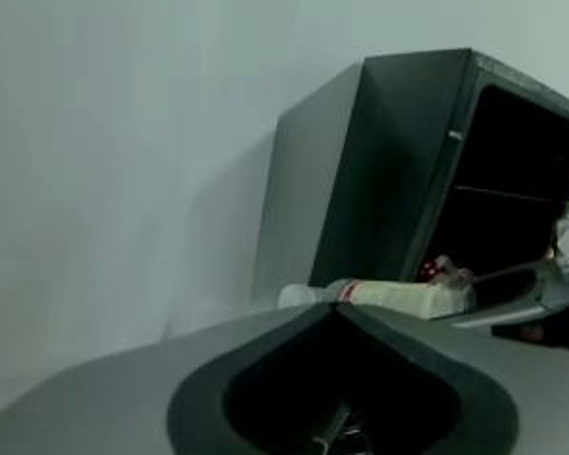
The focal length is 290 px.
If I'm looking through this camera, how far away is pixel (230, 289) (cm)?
74.2

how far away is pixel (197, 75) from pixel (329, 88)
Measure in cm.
29.0

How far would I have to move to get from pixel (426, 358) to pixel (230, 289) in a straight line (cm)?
70.4

